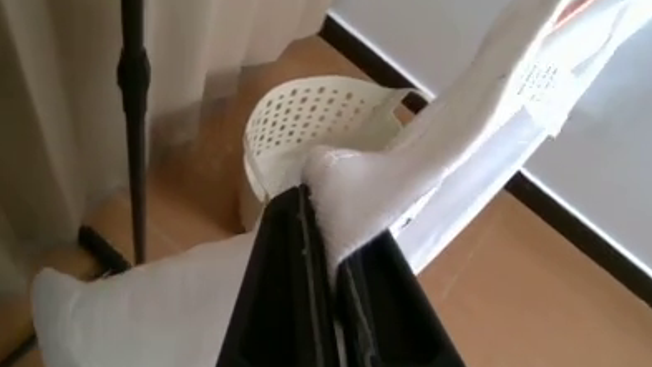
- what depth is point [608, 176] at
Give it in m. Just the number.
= 1.487
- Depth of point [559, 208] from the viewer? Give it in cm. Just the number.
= 162.8
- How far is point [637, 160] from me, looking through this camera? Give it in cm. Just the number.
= 141.0
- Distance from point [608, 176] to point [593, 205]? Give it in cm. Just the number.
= 11.3
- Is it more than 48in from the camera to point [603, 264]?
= Yes
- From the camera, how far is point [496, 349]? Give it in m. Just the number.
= 1.453
